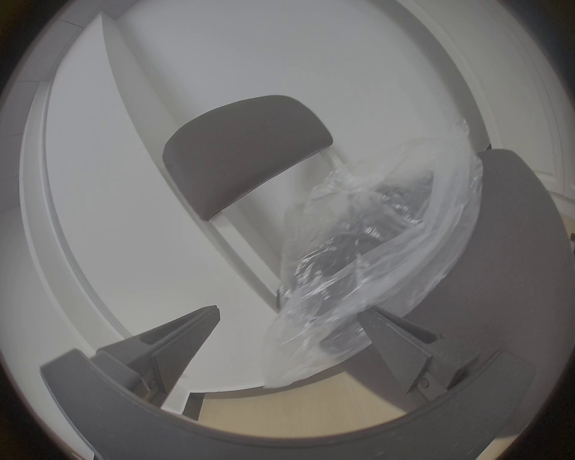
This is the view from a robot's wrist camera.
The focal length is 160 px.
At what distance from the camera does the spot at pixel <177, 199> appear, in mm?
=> 238 millimetres
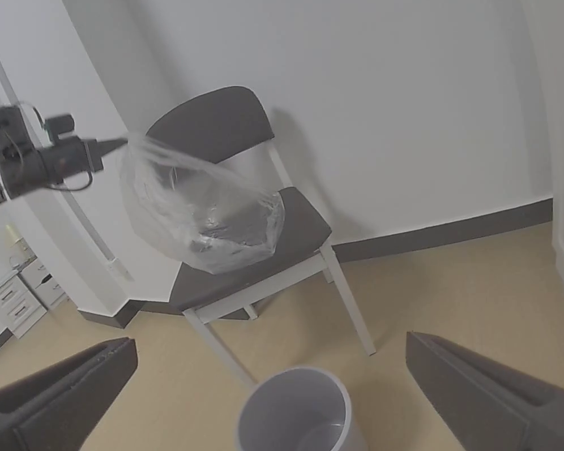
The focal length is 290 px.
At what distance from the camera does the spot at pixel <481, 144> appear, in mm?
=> 763 millimetres
